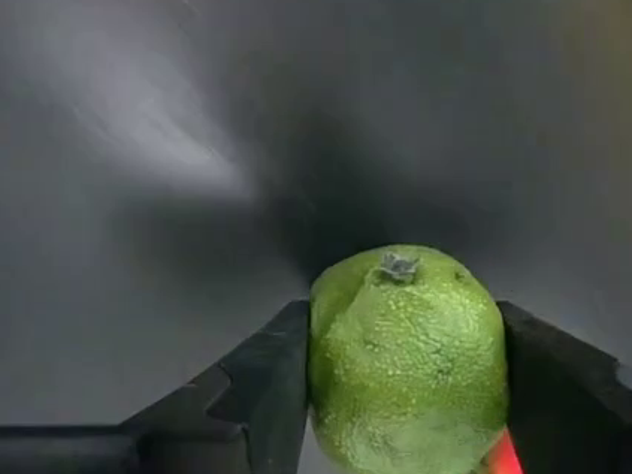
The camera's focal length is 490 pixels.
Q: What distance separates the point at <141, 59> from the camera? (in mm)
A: The camera is 136 millimeters from the point at <141, 59>.
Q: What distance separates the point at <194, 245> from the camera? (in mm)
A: The camera is 144 millimeters from the point at <194, 245>.
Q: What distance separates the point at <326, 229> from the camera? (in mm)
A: The camera is 142 millimeters from the point at <326, 229>.
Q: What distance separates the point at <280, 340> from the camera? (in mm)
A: The camera is 85 millimeters from the point at <280, 340>.
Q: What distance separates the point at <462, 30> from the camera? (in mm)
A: The camera is 132 millimeters from the point at <462, 30>.
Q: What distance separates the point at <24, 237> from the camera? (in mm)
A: The camera is 144 millimeters from the point at <24, 237>.
